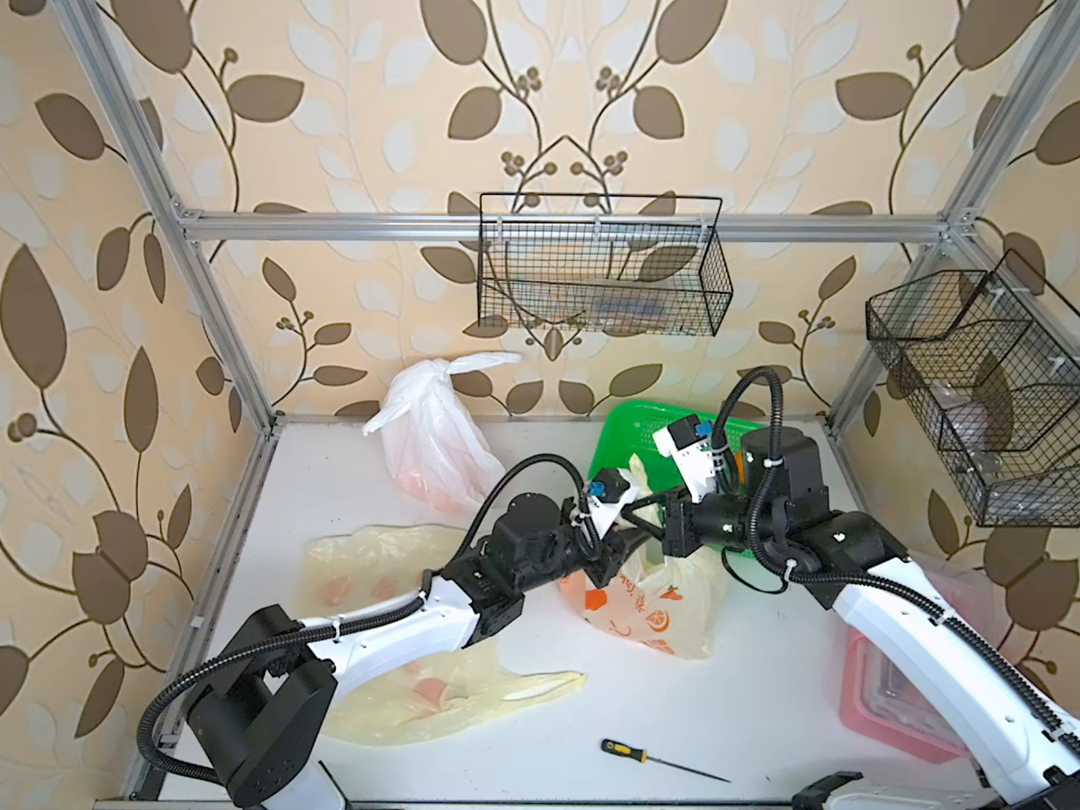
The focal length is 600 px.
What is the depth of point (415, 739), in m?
0.833
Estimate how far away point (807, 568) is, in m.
0.525
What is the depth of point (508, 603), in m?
0.630
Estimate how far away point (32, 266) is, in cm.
68.6
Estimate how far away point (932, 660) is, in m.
0.460
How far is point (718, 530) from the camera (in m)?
0.630
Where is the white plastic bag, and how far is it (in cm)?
(440, 457), 100.2 cm
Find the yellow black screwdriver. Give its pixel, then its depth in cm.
(621, 749), 82.0 cm
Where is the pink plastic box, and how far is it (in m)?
(874, 703), 0.786 m
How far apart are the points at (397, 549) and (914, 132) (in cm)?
97.8
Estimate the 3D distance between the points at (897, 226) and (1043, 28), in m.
0.256
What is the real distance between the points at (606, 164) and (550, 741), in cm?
83.0
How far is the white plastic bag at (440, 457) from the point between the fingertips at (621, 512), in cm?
37.9
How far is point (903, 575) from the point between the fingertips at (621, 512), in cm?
30.3
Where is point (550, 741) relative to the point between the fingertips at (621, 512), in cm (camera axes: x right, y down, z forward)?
-8.1, 32.3, 10.4
